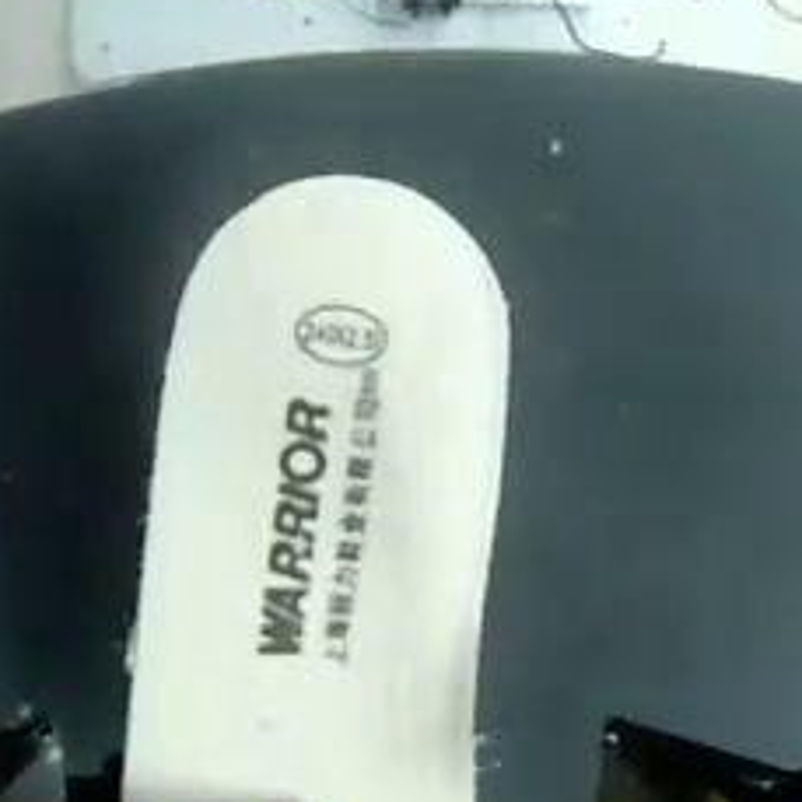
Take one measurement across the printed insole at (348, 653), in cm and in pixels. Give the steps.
True span ~ 6.9 cm
Edges: (132, 640), (478, 661)
Apparent span = sqrt((478 - 132)**2 + (661 - 640)**2) = 347 px
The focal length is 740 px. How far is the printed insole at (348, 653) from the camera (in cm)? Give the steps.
Depth = focal length * true span / apparent span = 740 * 6.9 / 347 = 14.7 cm
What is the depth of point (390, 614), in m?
0.144
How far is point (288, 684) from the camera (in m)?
0.144
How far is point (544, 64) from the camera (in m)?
0.247
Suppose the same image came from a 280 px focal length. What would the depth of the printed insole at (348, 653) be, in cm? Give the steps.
Depth = focal length * true span / apparent span = 280 * 6.9 / 347 = 5.6 cm
